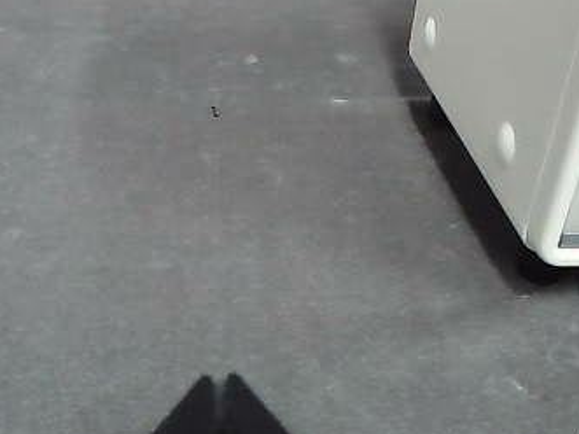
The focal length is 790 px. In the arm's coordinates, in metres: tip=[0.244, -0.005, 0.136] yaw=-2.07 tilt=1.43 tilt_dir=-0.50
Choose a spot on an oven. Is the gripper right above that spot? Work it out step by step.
Oven: pixel (576, 28)
Where the gripper would land: below the image
Gap right in the image ≈ 0.119 m
Gap up in the image ≈ 0.176 m
Image right, in the arm's axes = (cos(yaw), sin(yaw)) = (cos(-2.07), sin(-2.07)) = (-0.479, -0.878)
Image up, in the arm's axes = (-sin(yaw), cos(yaw)) = (0.878, -0.479)
Move = gap right × image right + gap up × image up = 0.119 × (-0.479, -0.878) + 0.176 × (0.878, -0.479) = (0.098, -0.189) m
Goal = tip + move = (0.244, -0.005) + (0.098, -0.189) = (0.342, -0.194) m
Distance to move = √(0.098² + (-0.189)²) = 0.213 m
Lined up (within 0.02 m)? 0.213 ≥ 0.02, so no
